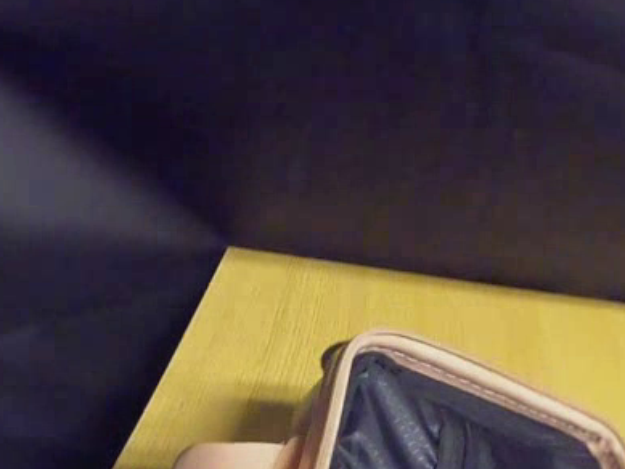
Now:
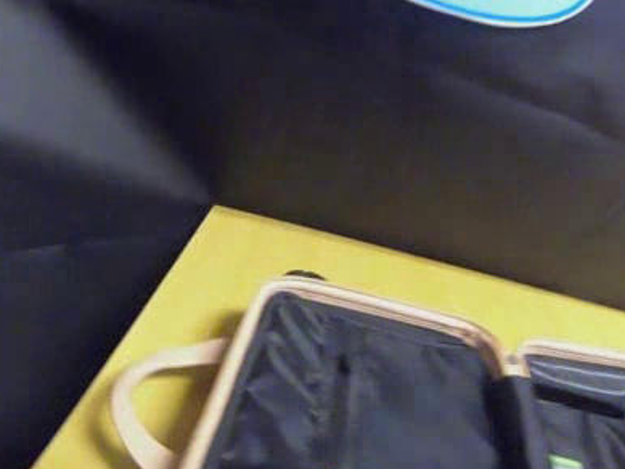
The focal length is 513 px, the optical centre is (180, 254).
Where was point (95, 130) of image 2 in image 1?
[41, 182]
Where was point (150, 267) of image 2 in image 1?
[160, 333]
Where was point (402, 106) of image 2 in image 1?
[483, 99]
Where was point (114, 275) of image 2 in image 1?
[117, 349]
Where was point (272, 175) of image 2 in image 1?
[300, 203]
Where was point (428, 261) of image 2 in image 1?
[515, 291]
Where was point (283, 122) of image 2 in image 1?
[309, 137]
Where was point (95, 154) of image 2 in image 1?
[53, 212]
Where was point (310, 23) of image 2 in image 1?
out of view
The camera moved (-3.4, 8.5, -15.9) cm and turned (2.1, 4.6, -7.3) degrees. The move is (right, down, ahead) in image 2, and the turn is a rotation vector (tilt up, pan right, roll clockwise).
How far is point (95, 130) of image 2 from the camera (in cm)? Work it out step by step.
Match in image 1: (41, 182)
Lens distortion: too large to triangulate
Depth by eye: about 53.2 cm
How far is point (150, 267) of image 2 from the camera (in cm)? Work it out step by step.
Match in image 1: (160, 333)
Lens distortion: too large to triangulate
Depth by eye: about 67.1 cm
